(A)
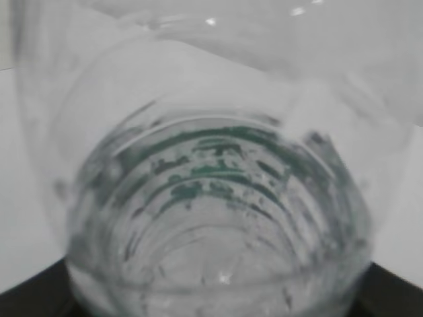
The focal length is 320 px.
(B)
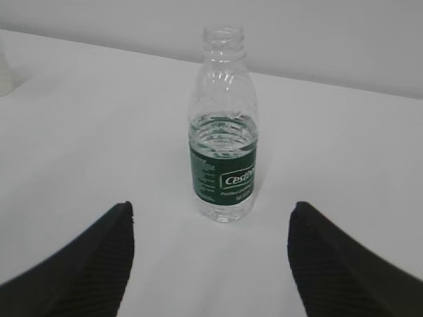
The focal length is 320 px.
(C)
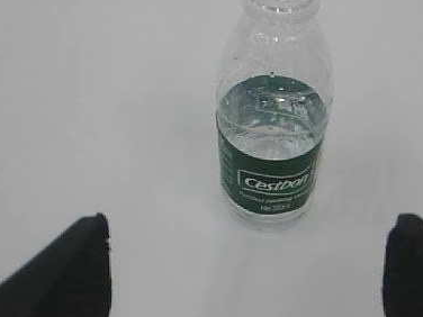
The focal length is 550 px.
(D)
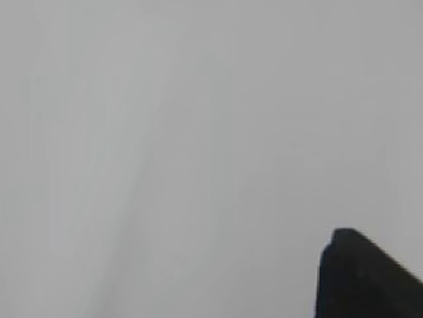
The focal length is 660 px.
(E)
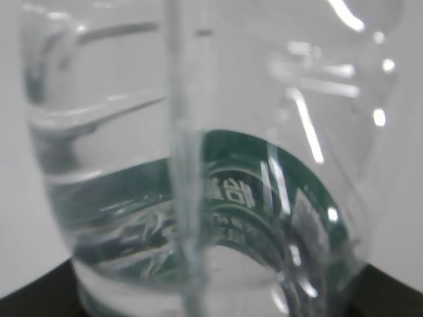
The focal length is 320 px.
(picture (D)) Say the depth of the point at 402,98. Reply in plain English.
I'd estimate 40.0 cm.

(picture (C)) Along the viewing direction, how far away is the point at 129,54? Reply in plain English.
Estimated at 45.3 cm.

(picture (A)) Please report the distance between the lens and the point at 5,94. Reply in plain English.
34.6 cm, roughly.

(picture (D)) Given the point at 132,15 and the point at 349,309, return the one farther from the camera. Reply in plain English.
My answer is the point at 132,15.

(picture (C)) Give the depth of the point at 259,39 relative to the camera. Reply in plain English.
Estimated at 24.2 cm.

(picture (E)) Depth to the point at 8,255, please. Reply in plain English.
Estimated at 28.9 cm.

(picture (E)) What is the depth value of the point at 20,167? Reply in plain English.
31.1 cm.

